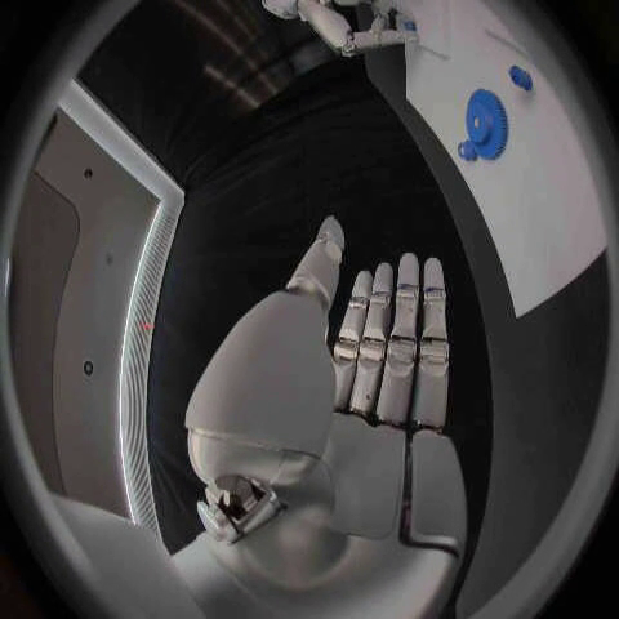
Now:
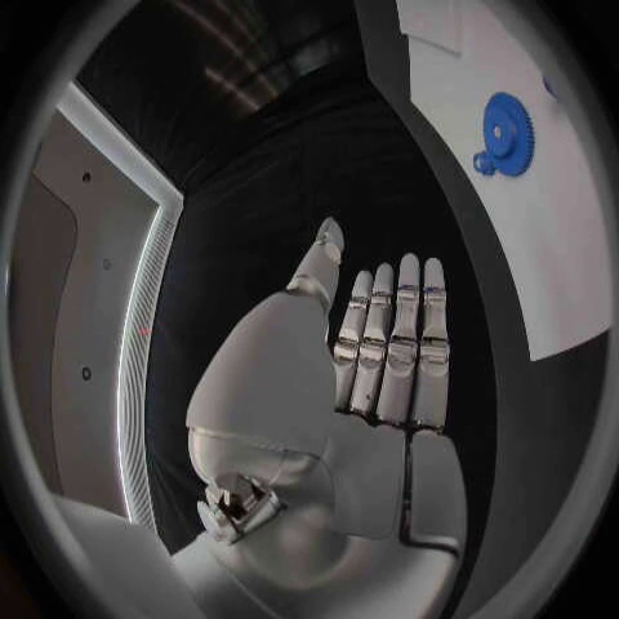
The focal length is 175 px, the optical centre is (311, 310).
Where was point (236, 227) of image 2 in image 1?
[238, 223]
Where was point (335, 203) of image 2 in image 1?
[336, 201]
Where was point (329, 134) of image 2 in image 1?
[328, 131]
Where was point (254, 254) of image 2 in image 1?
[256, 248]
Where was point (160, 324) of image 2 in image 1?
[162, 320]
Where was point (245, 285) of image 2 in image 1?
[247, 279]
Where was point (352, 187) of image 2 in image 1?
[352, 183]
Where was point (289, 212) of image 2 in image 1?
[290, 207]
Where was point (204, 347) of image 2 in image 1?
[206, 340]
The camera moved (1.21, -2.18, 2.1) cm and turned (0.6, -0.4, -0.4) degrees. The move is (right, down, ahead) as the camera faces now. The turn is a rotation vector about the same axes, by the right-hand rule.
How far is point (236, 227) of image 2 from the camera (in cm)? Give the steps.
In image 1: (238, 223)
Lens distortion: too large to triangulate
Depth ≈ 97.4 cm
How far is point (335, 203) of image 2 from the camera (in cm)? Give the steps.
In image 1: (336, 201)
Lens distortion: too large to triangulate
Depth ≈ 76.8 cm
